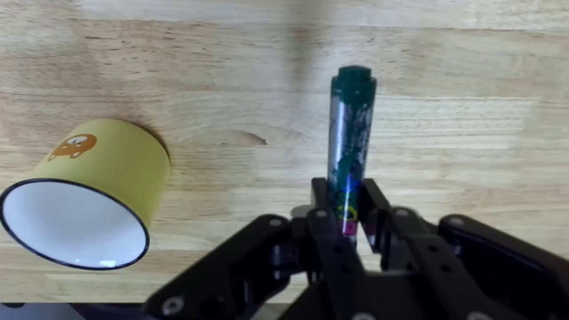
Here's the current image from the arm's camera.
what is distance between the marker near (352, 129) and the spot at pixel (226, 121)
(in inches) Leave out the unit. 6.2
is the spot at pixel (221, 21) closer than 4 inches to the camera
Reply YES or NO. NO
Depth check: which is nearer the camera, the mug near (119, 164) or the marker near (352, 129)? marker
